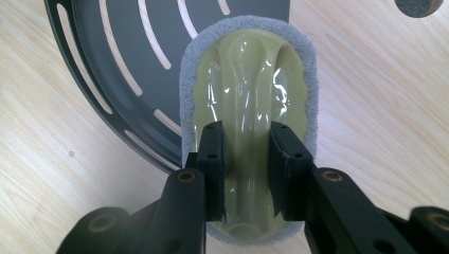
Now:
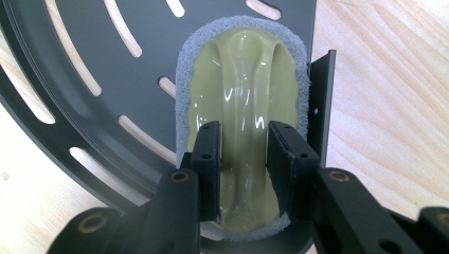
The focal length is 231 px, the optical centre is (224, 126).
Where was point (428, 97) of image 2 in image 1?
[366, 93]
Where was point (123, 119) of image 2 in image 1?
[157, 111]
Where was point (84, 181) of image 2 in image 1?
[138, 150]
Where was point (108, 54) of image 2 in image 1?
[147, 67]
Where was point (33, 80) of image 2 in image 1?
[96, 85]
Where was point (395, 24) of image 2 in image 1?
[342, 45]
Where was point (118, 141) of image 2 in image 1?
[153, 127]
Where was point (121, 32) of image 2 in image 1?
[156, 51]
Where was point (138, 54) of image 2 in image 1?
[168, 66]
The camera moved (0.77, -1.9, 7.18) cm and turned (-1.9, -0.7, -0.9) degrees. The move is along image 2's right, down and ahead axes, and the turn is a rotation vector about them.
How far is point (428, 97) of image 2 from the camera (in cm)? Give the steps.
Same point in image 1: (366, 93)
Lens distortion: small
With the camera's turn undone = (366, 93) rotated by (1.9, 0.7, 0.9) degrees = (371, 87)
Shift in x = 371 - 428 = -57 px
Pixels from centre = 371 - 224 = 147 px
Depth = (focal length × move right - pixels from centre × move ahead) / shift = (231 × 0.77 - 147 × 7.18) / (-57) = (177.87 - 1055.46) / (-57) = -877.59 / (-57) = 15.4 cm
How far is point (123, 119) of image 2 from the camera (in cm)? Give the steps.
Same point in image 1: (157, 111)
Lens distortion: small
With the camera's turn undone = (157, 111) rotated by (1.9, 0.7, 0.9) degrees = (160, 102)
Shift in x = 160 - 123 = 37 px
Pixels from centre = 160 - 224 = -64 px
Depth = (focal length × move right - pixels from centre × move ahead) / shift = (231 × 0.77 - (-64) × 7.18) / 37 = (177.87 - (-459.52)) / 37 = 637.39 / 37 = 17.2 cm
